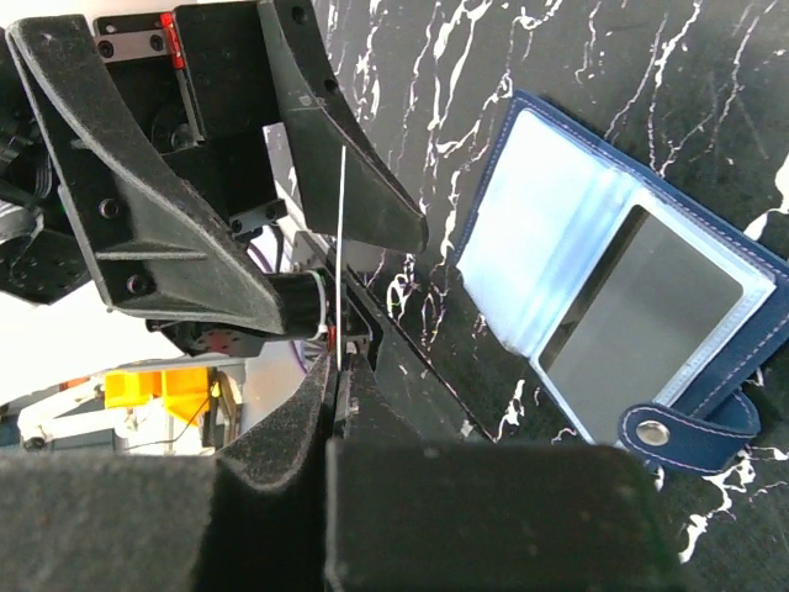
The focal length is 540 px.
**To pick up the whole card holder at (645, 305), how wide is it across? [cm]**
Maybe 9.9 centimetres.

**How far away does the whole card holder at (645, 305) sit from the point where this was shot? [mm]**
Close to 197 millimetres.

